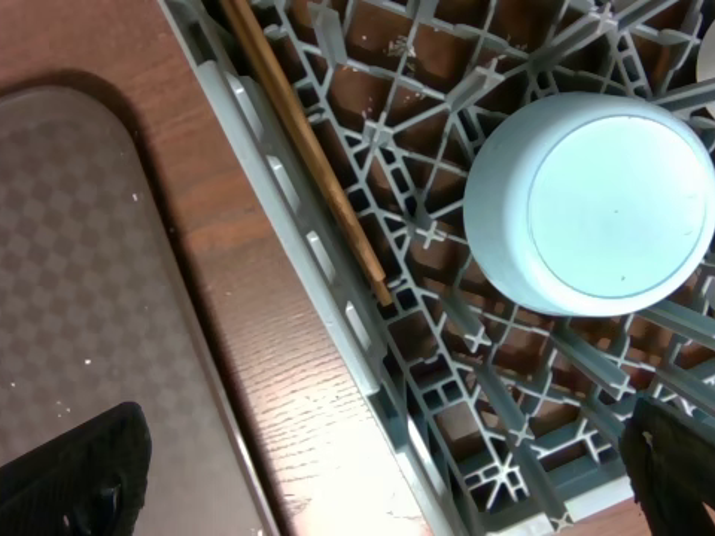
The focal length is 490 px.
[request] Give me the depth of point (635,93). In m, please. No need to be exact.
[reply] 0.28
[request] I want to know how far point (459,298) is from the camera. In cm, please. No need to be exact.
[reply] 30
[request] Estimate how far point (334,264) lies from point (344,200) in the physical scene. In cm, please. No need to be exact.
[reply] 5
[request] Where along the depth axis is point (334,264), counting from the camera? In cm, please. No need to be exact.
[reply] 24
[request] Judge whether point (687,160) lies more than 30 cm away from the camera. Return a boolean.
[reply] False
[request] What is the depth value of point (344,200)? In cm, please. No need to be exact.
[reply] 28
